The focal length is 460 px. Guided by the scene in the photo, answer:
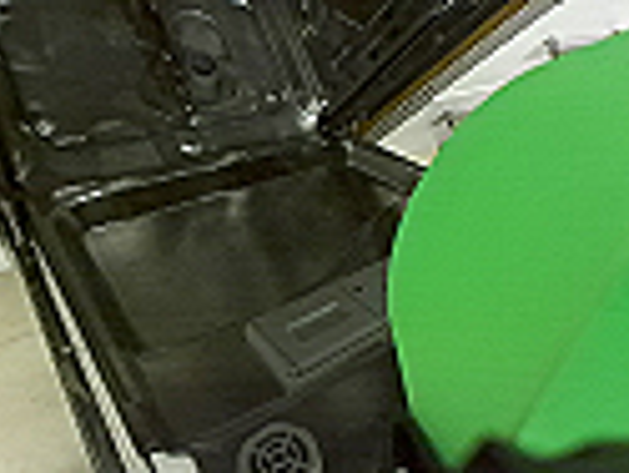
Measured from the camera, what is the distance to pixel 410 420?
135 mm

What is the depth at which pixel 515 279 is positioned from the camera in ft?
0.359

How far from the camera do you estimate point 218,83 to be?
0.893 meters

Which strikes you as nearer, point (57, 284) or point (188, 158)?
point (57, 284)

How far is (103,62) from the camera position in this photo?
79.3 centimetres

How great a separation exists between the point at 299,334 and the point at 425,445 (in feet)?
0.954

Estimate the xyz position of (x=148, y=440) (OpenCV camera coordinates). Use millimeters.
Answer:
(-117, 145, 332)

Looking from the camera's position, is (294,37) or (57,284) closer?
(57,284)

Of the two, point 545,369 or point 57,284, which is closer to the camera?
point 545,369

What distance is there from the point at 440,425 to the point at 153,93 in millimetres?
833

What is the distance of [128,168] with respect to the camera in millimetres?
781

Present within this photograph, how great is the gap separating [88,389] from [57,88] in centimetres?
54.2

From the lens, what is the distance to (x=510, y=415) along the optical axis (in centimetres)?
10.9

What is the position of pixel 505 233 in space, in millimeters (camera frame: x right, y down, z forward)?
(49, -1, 114)

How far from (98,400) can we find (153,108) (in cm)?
57.8

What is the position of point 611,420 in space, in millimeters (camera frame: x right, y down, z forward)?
(118, 73, 175)

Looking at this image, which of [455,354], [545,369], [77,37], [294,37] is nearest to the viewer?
[545,369]

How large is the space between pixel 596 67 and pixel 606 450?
9.3 centimetres

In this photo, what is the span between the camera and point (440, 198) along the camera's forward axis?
13.7cm

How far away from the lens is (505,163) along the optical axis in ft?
0.401

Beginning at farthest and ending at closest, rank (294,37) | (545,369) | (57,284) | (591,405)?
(294,37) > (57,284) > (591,405) > (545,369)

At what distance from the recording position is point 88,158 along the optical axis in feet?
2.481

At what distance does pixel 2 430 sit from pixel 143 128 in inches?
21.06
